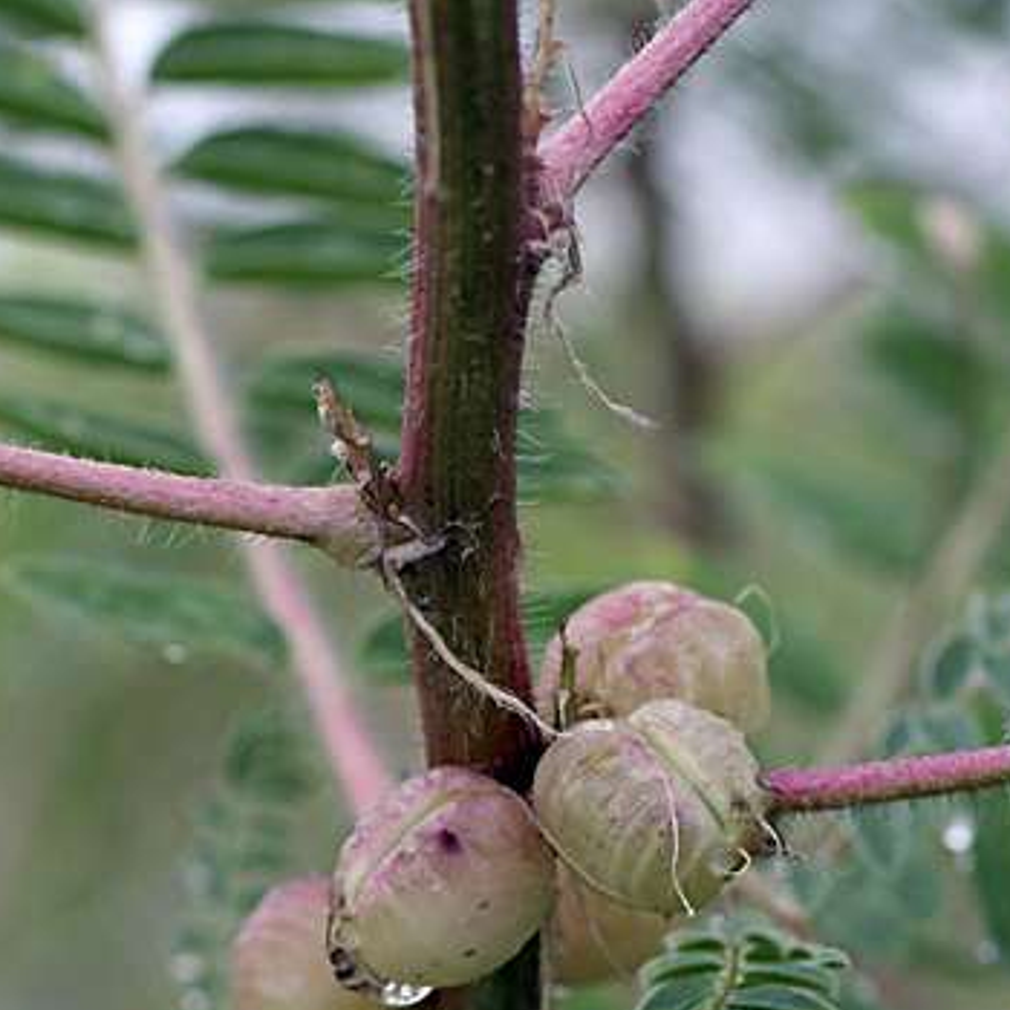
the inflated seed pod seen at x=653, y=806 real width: 17 millimeters.
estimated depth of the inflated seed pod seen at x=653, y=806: 208 millimeters.
